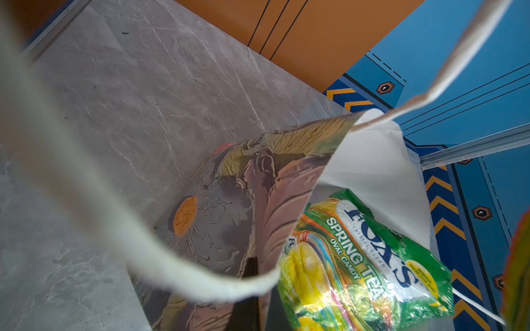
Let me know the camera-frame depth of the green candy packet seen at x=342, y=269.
Somewhere near 0.168 m.
